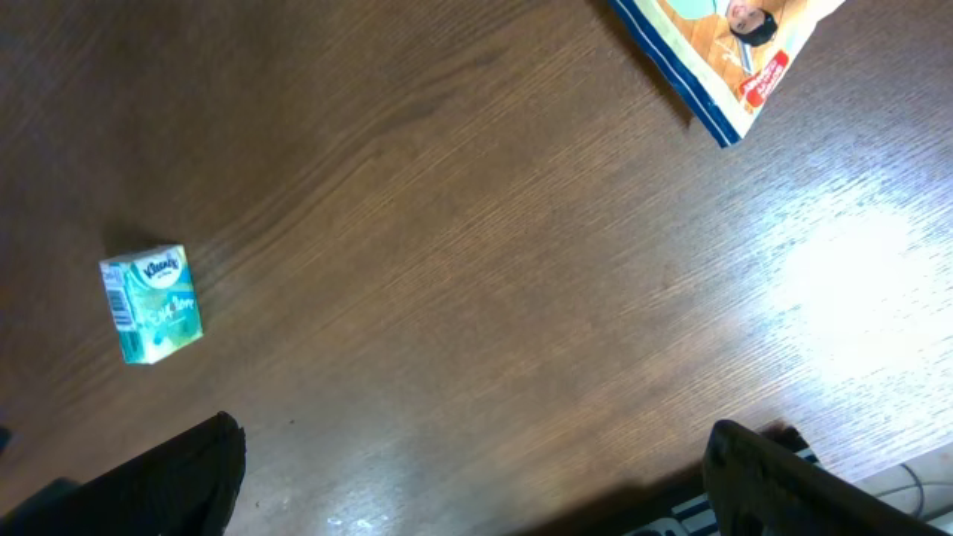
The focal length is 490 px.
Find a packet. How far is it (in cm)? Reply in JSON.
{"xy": [146, 277], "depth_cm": 32.9}
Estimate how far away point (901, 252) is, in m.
0.291
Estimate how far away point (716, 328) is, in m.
0.320
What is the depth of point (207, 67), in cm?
32.0
